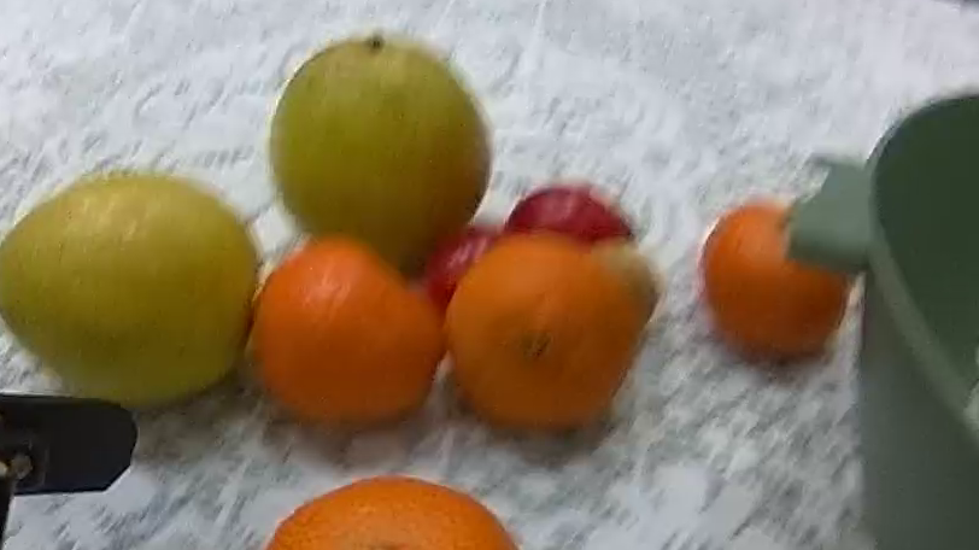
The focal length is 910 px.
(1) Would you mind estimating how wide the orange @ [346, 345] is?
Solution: 47 mm.
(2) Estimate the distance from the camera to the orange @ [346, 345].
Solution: 203 mm.
